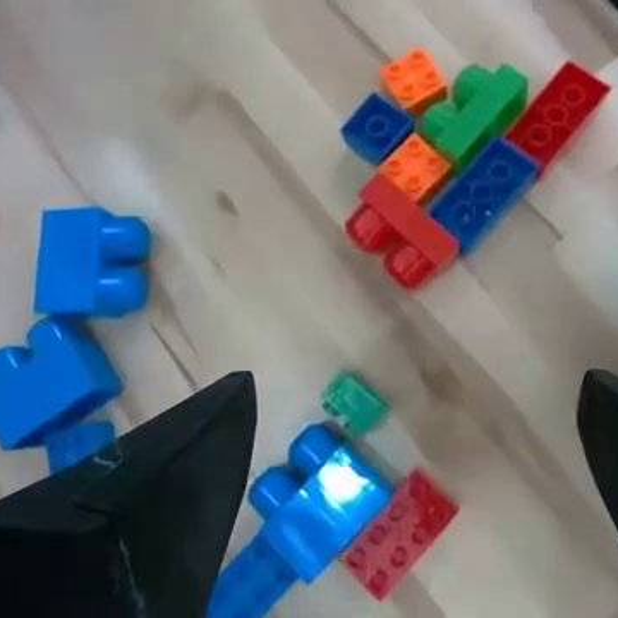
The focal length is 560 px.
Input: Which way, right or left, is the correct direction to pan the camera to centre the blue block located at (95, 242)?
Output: left
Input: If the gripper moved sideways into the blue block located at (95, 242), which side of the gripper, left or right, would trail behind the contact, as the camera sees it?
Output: right
